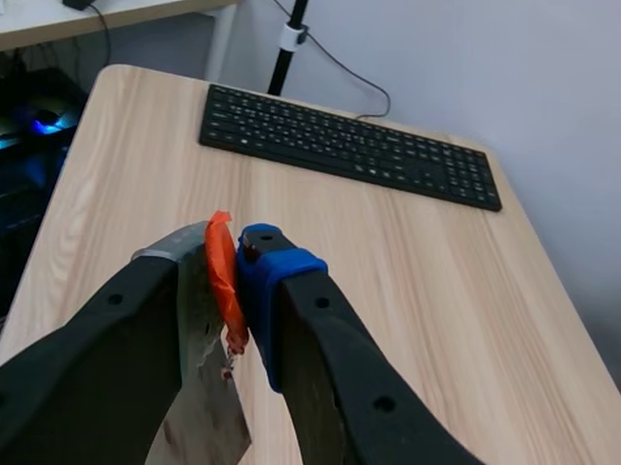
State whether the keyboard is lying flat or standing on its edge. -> The keyboard is lying flat.
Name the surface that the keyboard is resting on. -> A light wooden tabletop
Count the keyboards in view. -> There is one keyboard.
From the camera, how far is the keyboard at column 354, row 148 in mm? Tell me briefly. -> The keyboard at column 354, row 148 has a depth from the camera of 681 mm.
